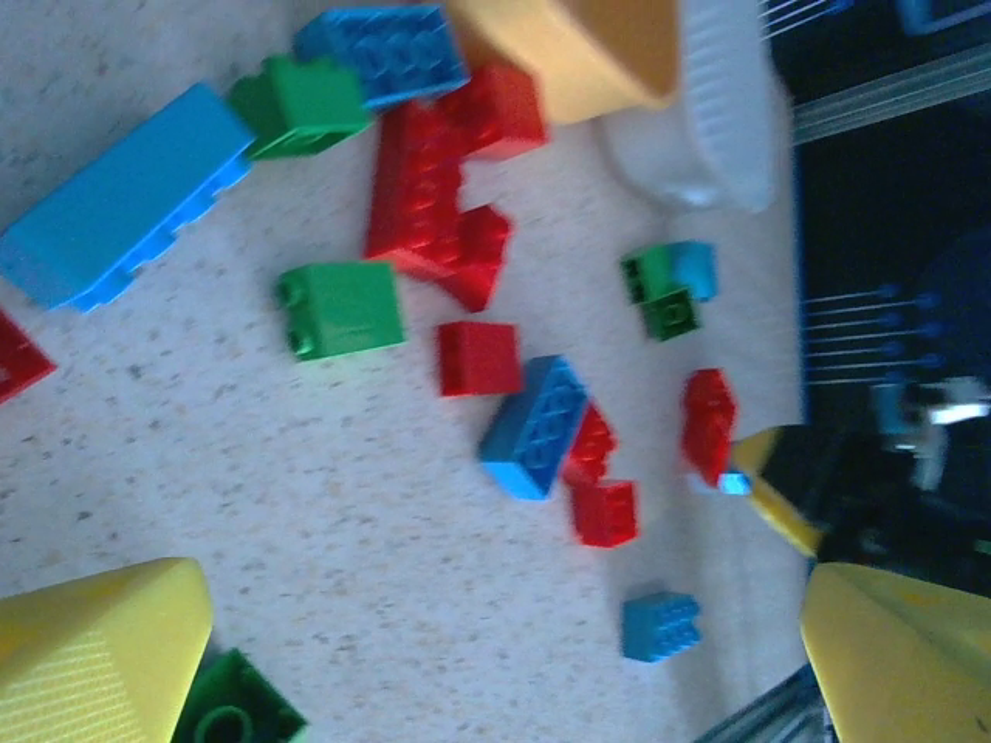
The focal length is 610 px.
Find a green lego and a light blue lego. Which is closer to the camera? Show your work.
Green lego: pixel (301, 107), depth: about 18.1 cm
Light blue lego: pixel (73, 251), depth: about 13.2 cm
Depths: 13.2 < 18.1
Closer: light blue lego
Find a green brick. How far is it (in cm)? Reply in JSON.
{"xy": [233, 705], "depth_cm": 16.7}
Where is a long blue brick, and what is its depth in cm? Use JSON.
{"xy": [404, 54], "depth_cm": 22.9}
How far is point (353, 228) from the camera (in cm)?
23.1
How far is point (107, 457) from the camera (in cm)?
16.1
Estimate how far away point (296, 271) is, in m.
0.199
